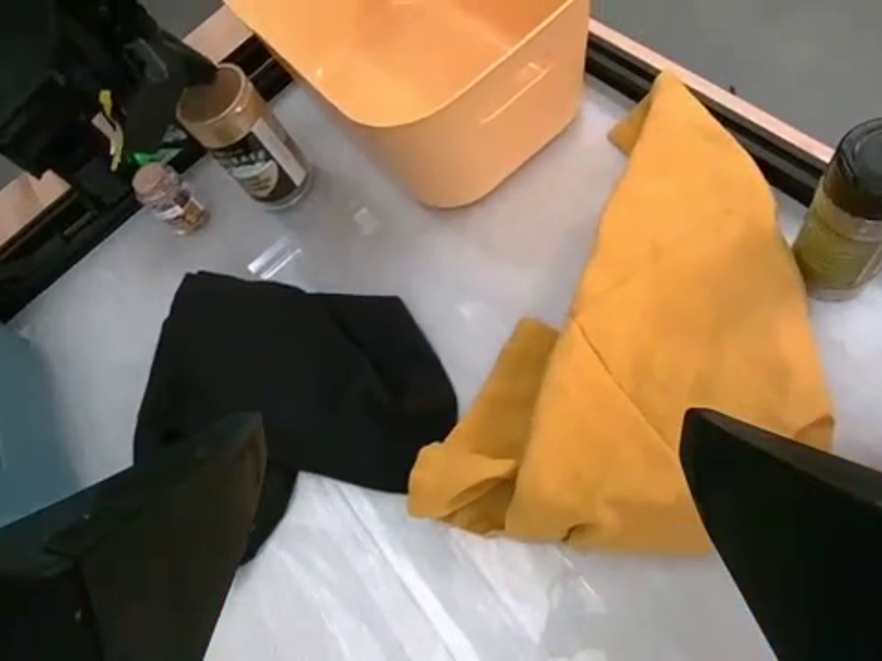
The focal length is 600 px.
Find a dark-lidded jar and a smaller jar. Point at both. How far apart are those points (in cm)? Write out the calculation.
Dark-lidded jar: pixel (871, 193), depth: about 26.4 cm
Smaller jar: pixel (173, 199), depth: about 50.4 cm
Offset in the image plane: about 41.5 cm
Depth offset = 50.4 - 26.4 = 24.0 cm
Straight-line distance = sqrt(offset in the image plane^2 + depth offset^2) = sqrt(41.5^2 + 24.0^2) = 47.9 cm
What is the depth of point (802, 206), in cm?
36.9
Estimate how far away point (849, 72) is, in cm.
124.9
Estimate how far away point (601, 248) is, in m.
0.366
